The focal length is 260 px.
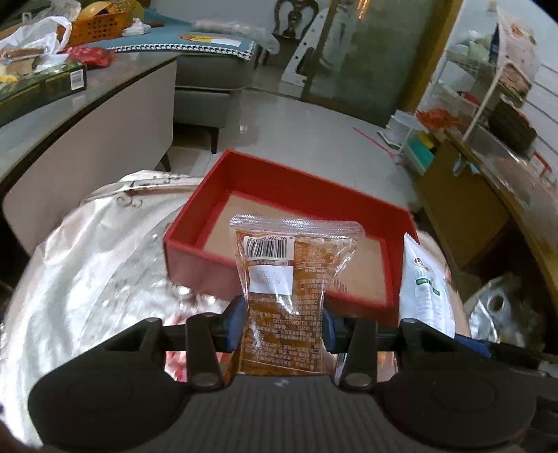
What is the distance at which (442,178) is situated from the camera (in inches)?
29.09

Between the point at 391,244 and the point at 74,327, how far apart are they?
0.424m

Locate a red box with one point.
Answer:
(279, 195)

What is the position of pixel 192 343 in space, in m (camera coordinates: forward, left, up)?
(0.076, 0.029, -0.033)

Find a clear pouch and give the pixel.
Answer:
[286,296]

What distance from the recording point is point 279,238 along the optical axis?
0.507 feet

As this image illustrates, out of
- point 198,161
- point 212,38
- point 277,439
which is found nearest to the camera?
point 277,439

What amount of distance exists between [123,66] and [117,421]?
60.1 cm

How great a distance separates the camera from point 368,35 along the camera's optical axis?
127.4 centimetres

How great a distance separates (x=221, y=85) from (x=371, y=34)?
1358 mm

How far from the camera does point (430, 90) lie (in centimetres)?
101.9

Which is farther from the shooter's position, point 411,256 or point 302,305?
point 411,256

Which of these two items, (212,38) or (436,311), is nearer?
(436,311)

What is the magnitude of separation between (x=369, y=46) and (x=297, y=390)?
1.971 m

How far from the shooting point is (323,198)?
1.186 ft

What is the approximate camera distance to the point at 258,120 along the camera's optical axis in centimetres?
120.8

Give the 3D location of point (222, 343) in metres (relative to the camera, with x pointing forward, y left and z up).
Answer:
(0.094, 0.023, -0.039)

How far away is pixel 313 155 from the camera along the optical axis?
109.2 centimetres

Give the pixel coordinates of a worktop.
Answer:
[91, 279]

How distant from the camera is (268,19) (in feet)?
6.526
